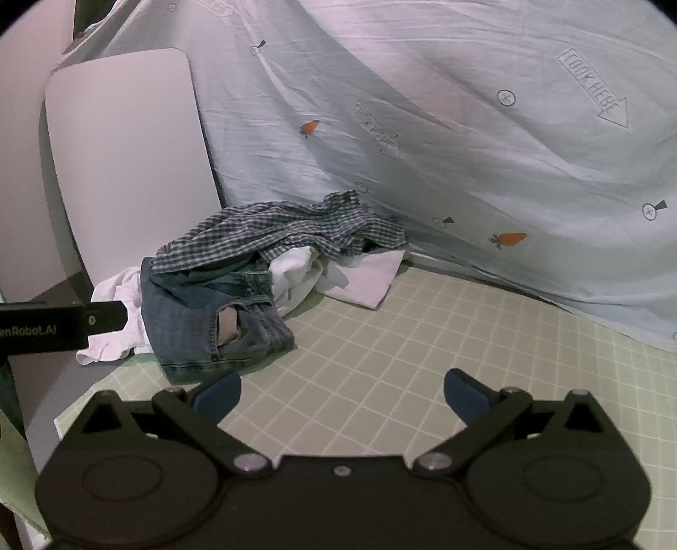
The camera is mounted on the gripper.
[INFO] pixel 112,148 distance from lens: 0.473 metres
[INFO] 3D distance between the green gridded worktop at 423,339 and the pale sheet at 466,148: 0.310 metres
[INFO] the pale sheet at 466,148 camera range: 0.440 metres
